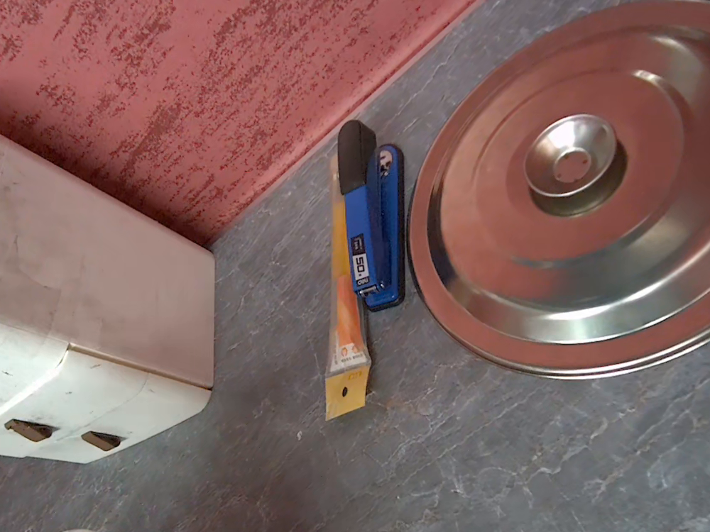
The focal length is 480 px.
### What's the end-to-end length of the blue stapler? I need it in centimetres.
14.8 centimetres

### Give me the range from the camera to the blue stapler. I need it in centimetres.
40.3 centimetres

